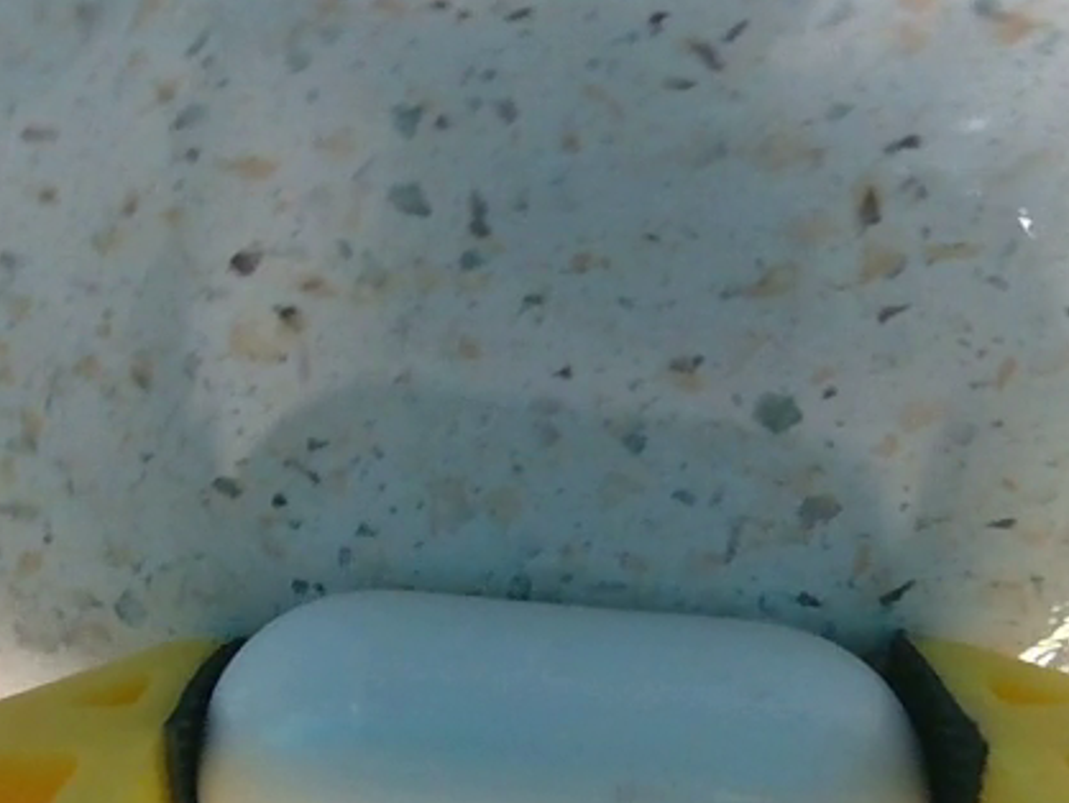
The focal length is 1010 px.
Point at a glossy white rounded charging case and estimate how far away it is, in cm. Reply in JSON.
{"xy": [425, 760], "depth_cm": 7.3}
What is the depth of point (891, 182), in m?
0.073
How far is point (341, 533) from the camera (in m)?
0.088
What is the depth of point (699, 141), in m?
0.072
